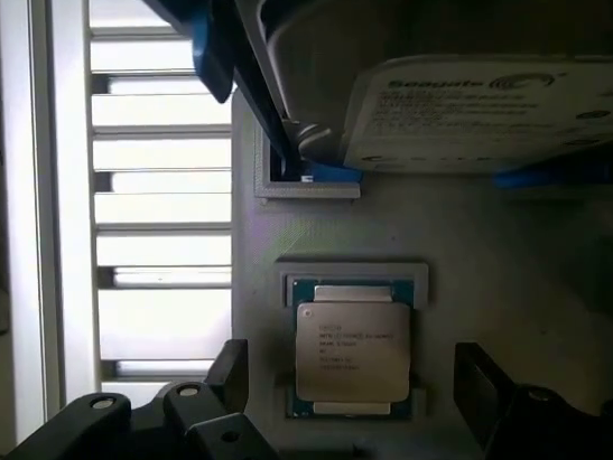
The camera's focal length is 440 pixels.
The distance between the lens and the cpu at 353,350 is 16.2 cm.
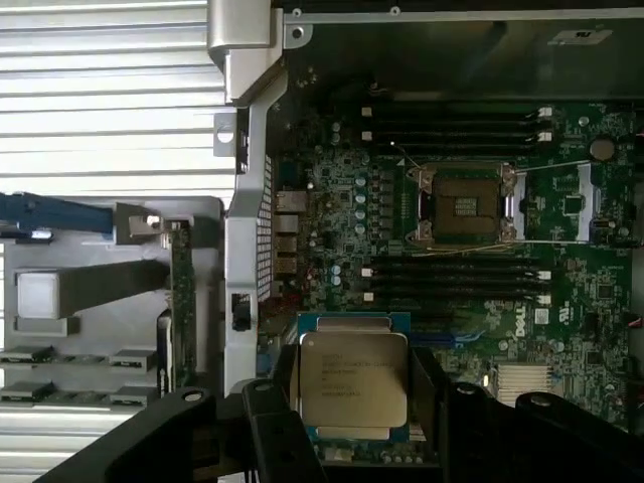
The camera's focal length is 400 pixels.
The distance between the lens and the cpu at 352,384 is 13.5 cm.
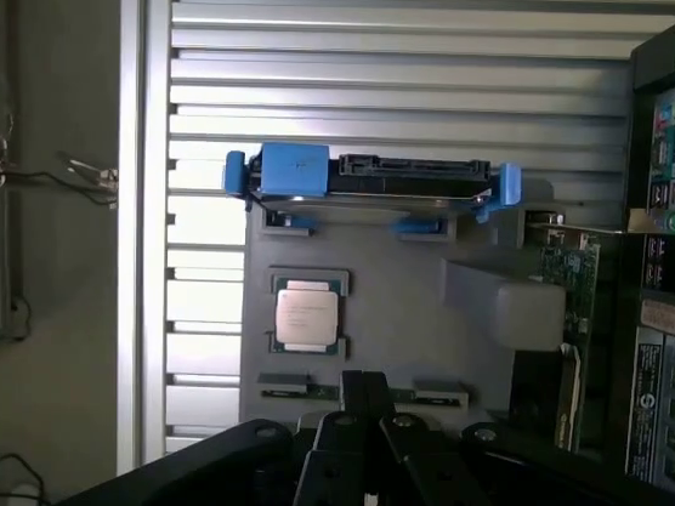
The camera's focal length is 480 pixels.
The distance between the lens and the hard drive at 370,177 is 19.2 cm.
